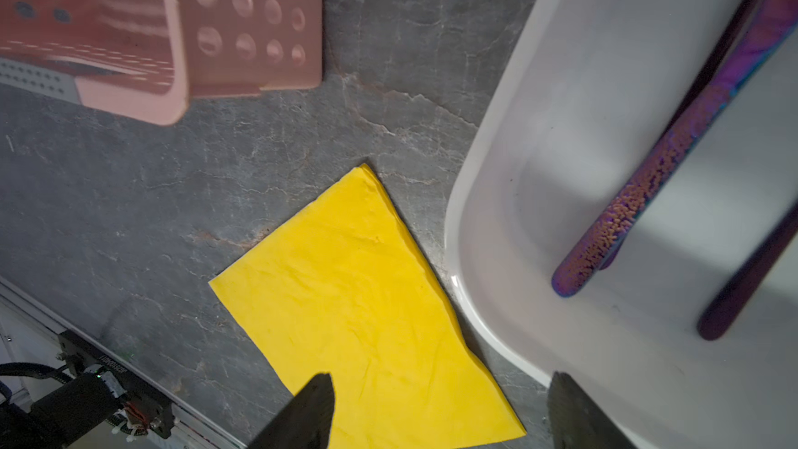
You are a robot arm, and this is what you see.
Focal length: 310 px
How far forward, along the gripper's axis, is the utensils at <661, 174> from the tips of the jaws, in m?
0.060

Need to align with the utensils at <661, 174>: what's my horizontal and vertical correction, in m?
right by 0.095, then up by 0.044

